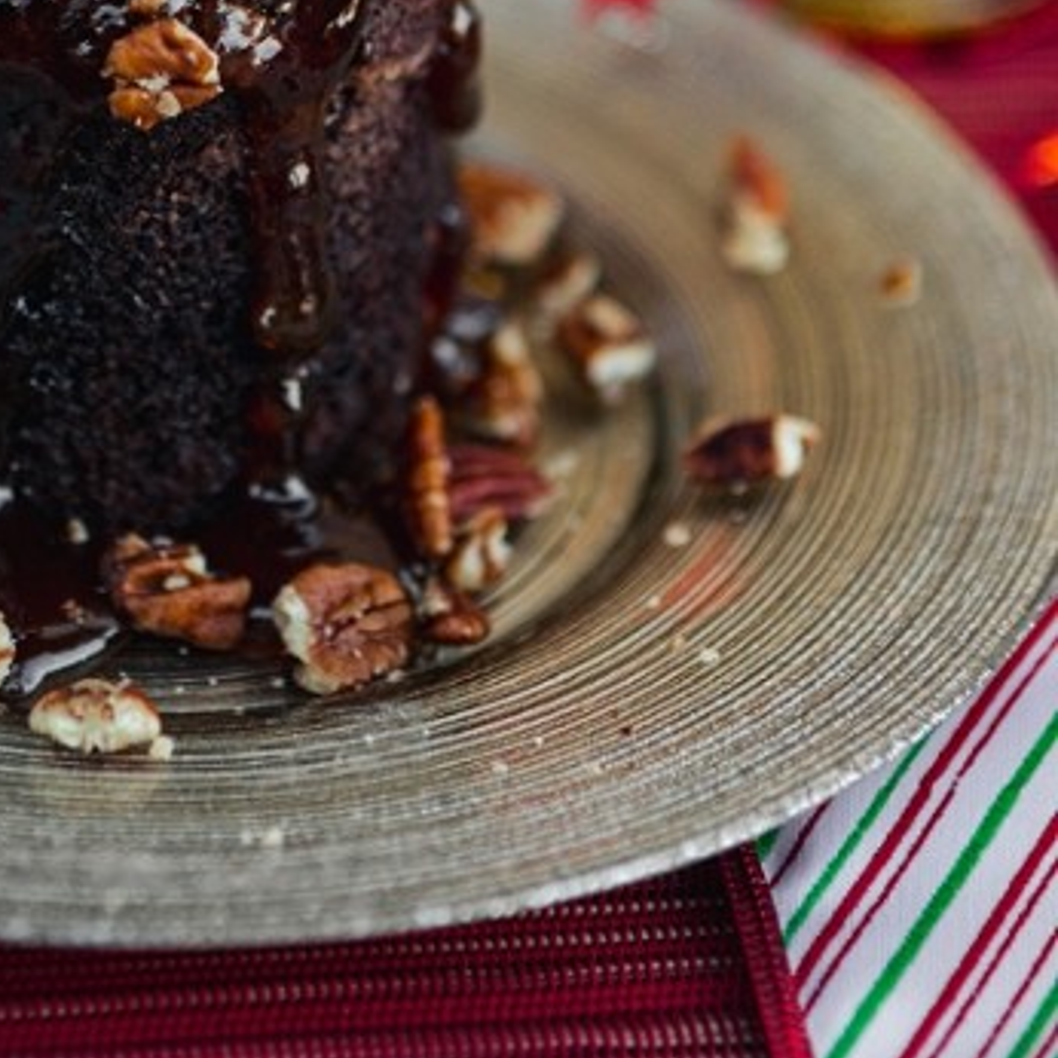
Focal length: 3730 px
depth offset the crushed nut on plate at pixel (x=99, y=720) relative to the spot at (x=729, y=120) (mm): -84
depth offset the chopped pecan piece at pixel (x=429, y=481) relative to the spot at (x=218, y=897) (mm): 56
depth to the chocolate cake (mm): 317
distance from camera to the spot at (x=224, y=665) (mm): 327
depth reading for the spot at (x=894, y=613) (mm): 323
